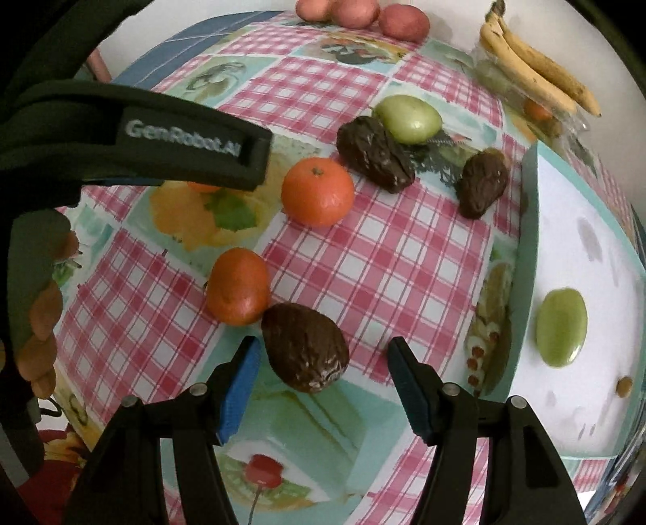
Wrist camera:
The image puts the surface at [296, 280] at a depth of 13.3 centimeters.
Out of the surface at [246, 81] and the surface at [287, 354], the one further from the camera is the surface at [246, 81].
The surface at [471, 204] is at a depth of 12.8 centimeters.
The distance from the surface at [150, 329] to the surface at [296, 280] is 9.6 centimeters.
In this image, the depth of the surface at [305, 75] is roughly 18.4 centimeters.
